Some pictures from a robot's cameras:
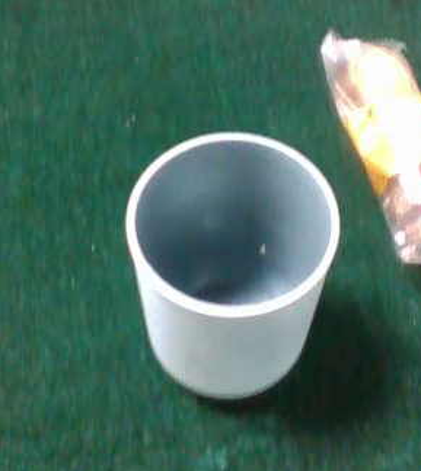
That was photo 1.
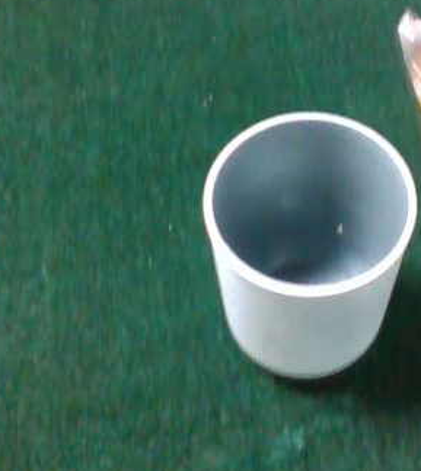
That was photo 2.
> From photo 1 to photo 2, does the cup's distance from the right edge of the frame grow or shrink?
Shrink.
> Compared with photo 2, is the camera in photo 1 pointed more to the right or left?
Right.
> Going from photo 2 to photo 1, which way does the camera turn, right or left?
Right.
